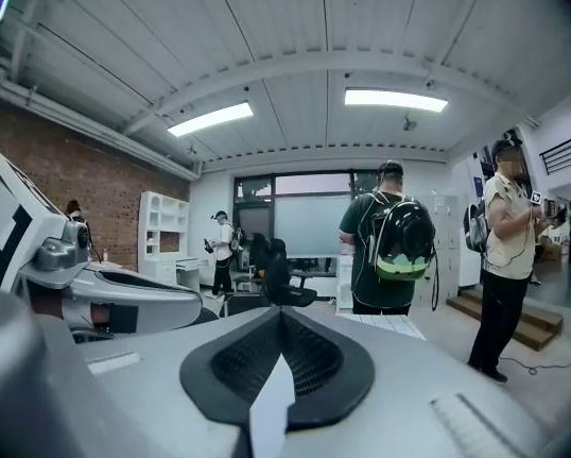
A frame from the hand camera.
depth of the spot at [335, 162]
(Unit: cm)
~300.2 centimetres

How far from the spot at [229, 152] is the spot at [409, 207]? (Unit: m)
~3.393 metres

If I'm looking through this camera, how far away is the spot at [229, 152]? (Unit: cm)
~311.1 centimetres

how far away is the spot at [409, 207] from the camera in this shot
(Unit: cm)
~66.3 centimetres

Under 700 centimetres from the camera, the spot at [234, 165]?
yes

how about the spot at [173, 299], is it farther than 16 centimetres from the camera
no

